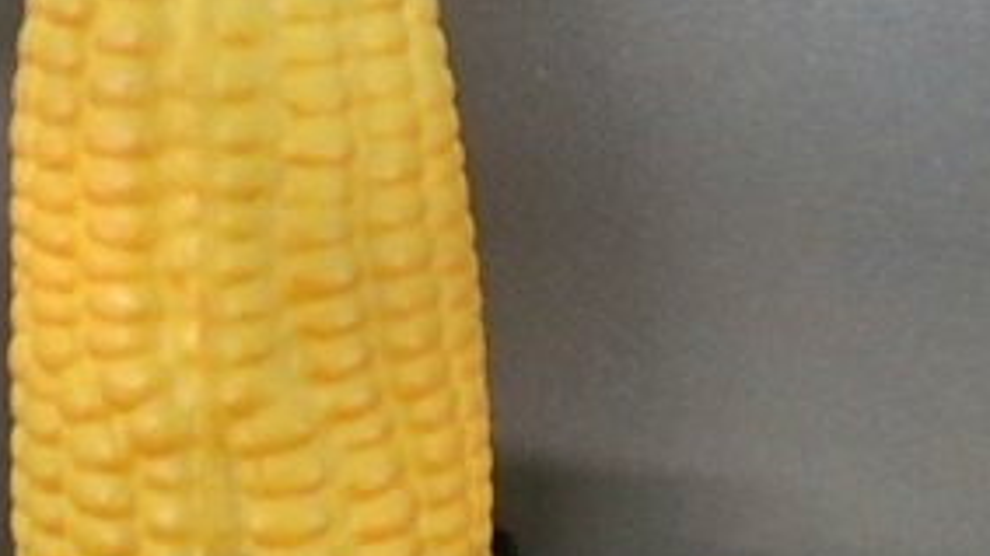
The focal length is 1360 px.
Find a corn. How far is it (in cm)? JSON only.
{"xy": [250, 340], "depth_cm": 11.2}
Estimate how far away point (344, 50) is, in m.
0.113
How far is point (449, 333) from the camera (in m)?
0.122
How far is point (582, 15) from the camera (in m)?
0.141
